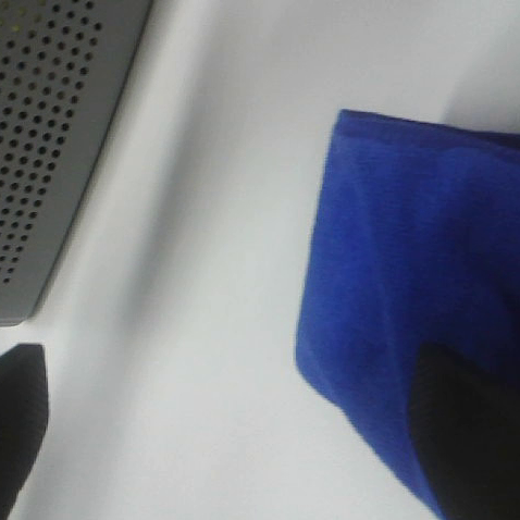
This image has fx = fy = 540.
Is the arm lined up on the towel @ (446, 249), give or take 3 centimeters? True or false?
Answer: False
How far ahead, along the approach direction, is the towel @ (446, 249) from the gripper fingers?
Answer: About 0.020 meters
